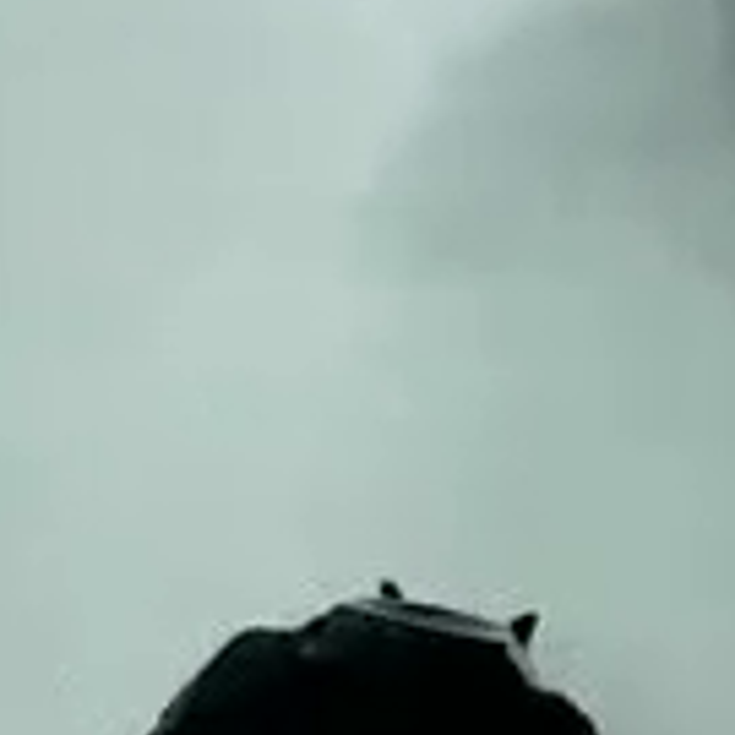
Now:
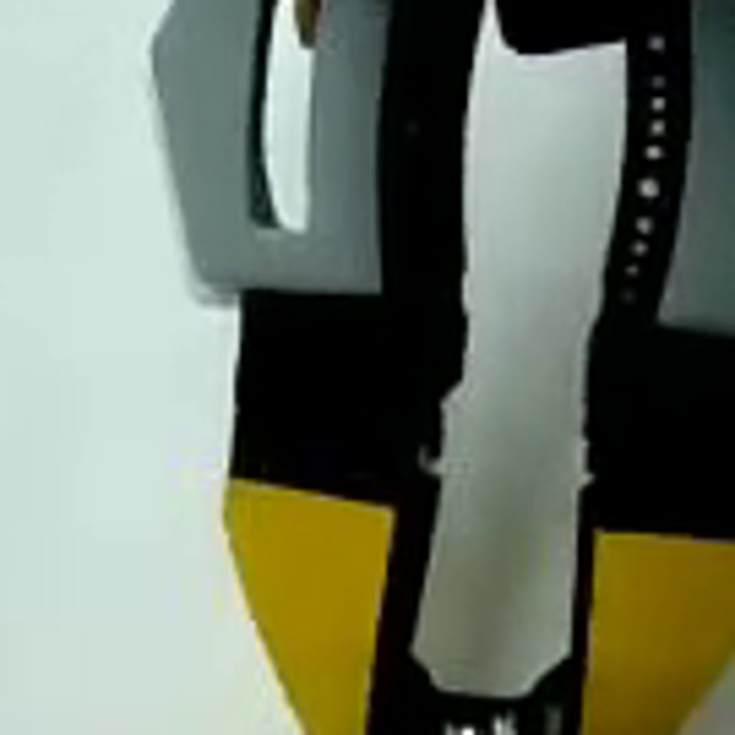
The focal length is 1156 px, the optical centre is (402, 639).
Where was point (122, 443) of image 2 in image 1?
[225, 378]
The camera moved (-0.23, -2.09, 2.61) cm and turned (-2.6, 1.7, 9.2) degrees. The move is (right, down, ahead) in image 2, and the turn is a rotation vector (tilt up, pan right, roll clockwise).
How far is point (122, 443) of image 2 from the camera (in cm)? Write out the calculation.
Same point in image 1: (225, 378)
Lens distortion: too large to triangulate
Estimated depth: about 19.1 cm
